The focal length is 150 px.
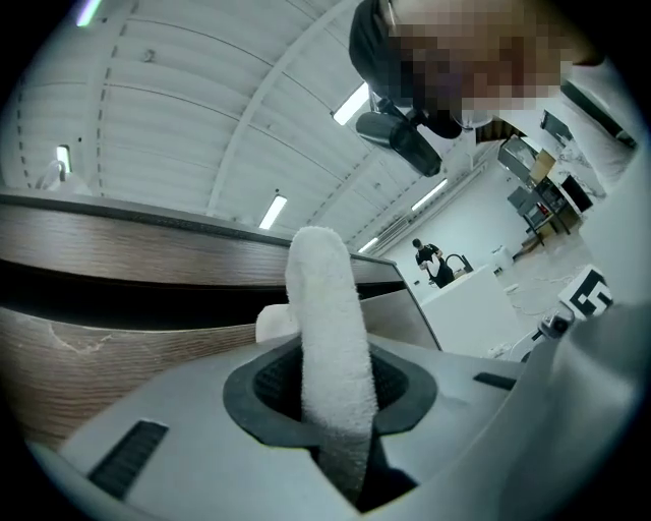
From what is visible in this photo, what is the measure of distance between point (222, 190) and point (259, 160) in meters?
0.829

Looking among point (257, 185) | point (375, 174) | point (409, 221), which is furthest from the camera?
point (409, 221)

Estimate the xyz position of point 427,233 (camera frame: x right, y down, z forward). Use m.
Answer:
(3.350, -0.907, 4.489)

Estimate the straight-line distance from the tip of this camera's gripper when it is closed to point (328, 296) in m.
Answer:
0.049

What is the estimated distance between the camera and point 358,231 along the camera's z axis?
4.633 metres

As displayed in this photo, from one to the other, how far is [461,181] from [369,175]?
10.828 ft

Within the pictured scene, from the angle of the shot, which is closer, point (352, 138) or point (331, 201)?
point (352, 138)

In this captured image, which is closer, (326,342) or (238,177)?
(326,342)

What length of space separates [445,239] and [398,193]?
7.124ft

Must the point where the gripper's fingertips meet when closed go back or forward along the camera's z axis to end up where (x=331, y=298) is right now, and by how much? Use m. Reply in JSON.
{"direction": "back", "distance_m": 0.034}

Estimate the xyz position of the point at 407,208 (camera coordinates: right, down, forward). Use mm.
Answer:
(2445, -1593, 4173)

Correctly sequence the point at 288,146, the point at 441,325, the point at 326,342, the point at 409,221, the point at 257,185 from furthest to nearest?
the point at 409,221
the point at 257,185
the point at 288,146
the point at 441,325
the point at 326,342

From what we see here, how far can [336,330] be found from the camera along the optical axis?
0.241 feet

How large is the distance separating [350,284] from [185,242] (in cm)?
14.2

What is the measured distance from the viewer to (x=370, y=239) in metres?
4.885

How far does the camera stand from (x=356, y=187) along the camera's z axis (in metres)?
3.104

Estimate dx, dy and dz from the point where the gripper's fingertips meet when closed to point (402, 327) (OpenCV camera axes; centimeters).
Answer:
(13.4, 7.0, 14.7)

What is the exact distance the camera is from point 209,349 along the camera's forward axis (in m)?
0.086

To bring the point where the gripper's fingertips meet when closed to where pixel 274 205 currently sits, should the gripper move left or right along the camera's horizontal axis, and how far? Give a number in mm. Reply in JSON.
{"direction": "left", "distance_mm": 859}

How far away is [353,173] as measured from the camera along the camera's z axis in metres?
2.706

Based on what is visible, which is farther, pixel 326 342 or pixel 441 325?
pixel 441 325

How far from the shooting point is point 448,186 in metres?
3.745

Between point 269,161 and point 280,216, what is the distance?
123.1 centimetres

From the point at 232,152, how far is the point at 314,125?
121.8 centimetres

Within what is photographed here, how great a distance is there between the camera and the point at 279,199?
233.1 centimetres

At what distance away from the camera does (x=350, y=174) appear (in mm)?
2780

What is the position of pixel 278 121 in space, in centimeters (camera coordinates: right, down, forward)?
(-64.7, -189.3, 160.9)
